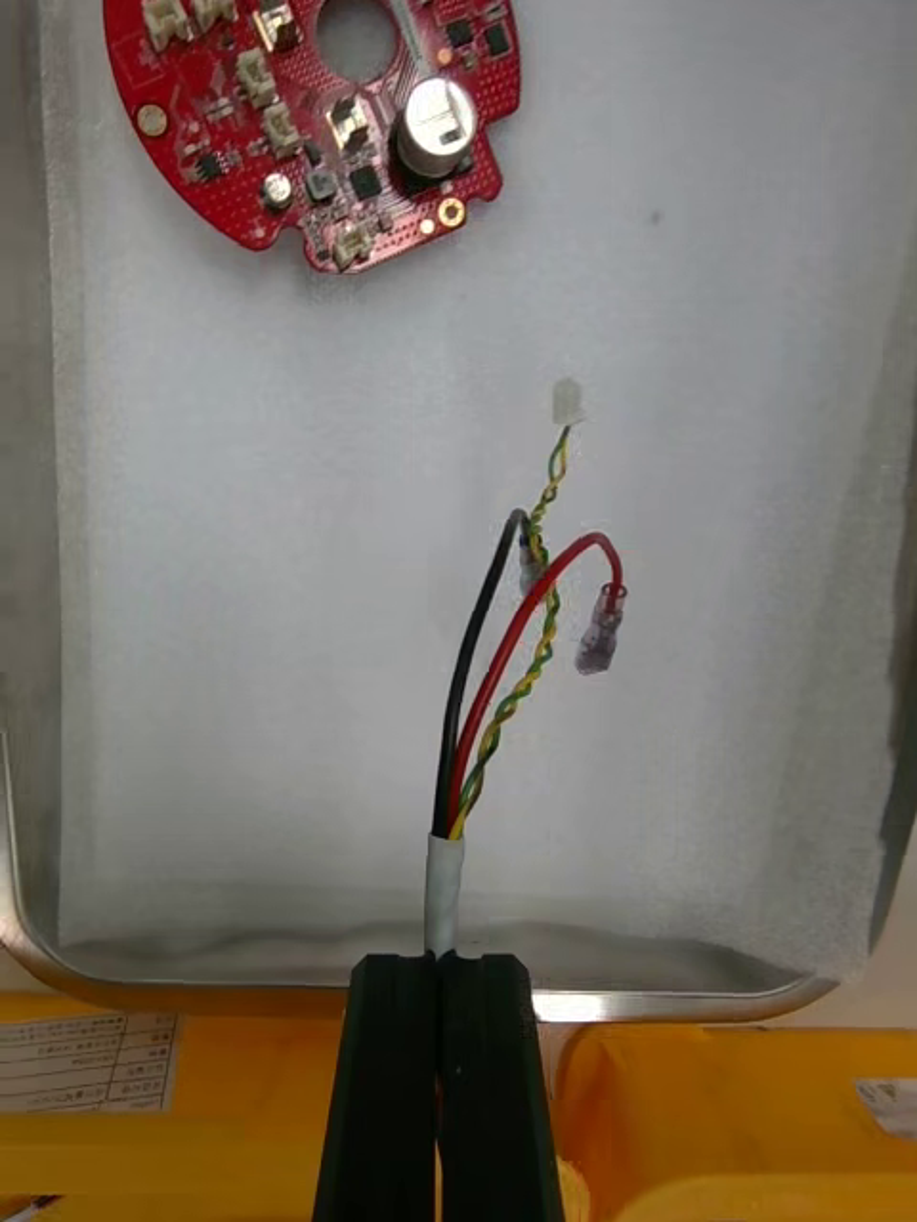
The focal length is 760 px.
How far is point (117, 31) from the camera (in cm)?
15.8
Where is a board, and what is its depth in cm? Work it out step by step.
Pixel: (316, 115)
Edges: (138, 137), (488, 137)
Apparent span = 488 - 138 = 350 px
Physical span ≈ 7.9 cm
Distance from the camera = focal length × physical span / apparent span = 760 × 7.9 / 350 = 17.2 cm
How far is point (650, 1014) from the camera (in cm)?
22.4
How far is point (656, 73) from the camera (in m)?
0.179
